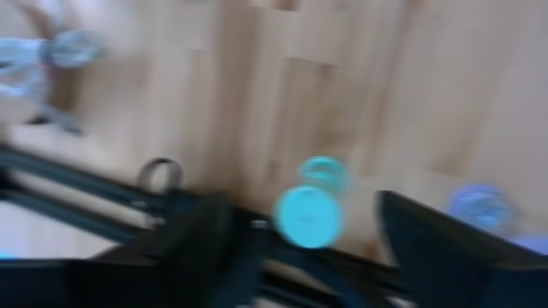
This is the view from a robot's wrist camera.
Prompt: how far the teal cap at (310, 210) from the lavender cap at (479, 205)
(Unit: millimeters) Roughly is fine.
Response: 152mm

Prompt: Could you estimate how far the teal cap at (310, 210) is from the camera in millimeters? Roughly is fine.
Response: 184mm

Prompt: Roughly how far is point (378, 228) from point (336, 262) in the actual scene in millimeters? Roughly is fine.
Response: 53mm

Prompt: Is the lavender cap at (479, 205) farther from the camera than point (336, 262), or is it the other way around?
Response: Point (336, 262)

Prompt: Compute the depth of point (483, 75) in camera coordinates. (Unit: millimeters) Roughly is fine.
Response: 223mm

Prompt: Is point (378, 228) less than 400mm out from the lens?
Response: Yes

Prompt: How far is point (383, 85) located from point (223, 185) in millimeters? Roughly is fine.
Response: 192mm

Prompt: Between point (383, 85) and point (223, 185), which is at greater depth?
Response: Point (223, 185)

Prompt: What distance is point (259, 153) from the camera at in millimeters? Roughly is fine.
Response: 291mm

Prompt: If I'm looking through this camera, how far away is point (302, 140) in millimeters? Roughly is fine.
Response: 276mm

